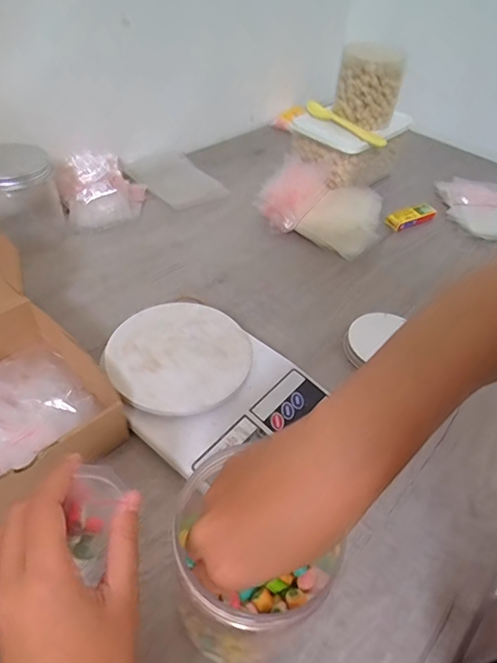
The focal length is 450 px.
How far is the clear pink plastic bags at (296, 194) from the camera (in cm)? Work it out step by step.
Opposite edges: (323, 166), (271, 226)
Physical size across the line of sight ≈ 11.3 cm
Size in pixels = √((323 - 271)² + (226 - 166)²) = 79 px
Depth = focal length × physical size / size in pixels = 450 × 11.3 / 79 = 64.4 cm
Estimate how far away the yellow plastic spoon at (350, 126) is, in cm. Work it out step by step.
Opposite edges: (306, 105), (385, 146)
Physical size across the line of sight ≈ 13.3 cm
Size in pixels = √((385 - 306)² + (146 - 105)²) = 89 px
Depth = focal length × physical size / size in pixels = 450 × 13.3 / 89 = 67.2 cm
